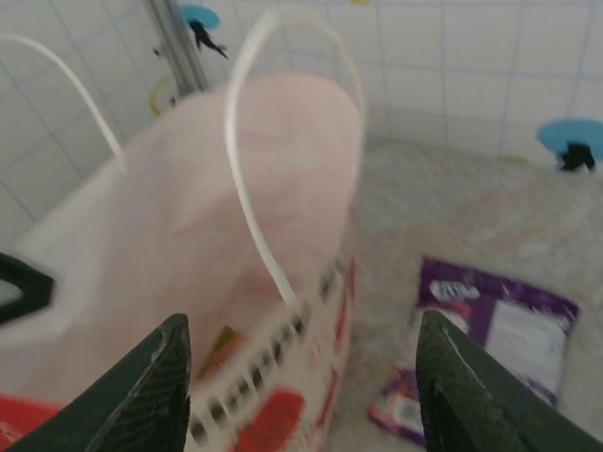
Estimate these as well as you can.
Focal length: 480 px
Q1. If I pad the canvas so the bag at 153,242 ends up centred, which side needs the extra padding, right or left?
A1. left

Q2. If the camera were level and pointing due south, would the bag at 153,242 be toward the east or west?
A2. east

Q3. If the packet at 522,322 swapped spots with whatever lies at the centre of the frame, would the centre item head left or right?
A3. right

